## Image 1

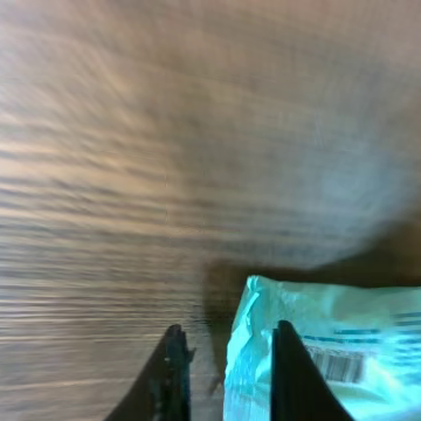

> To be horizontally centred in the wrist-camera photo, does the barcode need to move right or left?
left
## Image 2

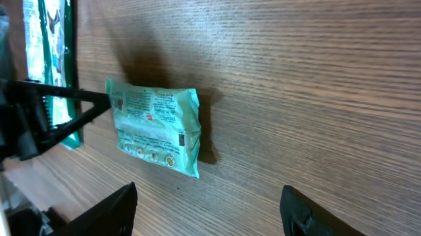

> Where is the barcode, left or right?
left
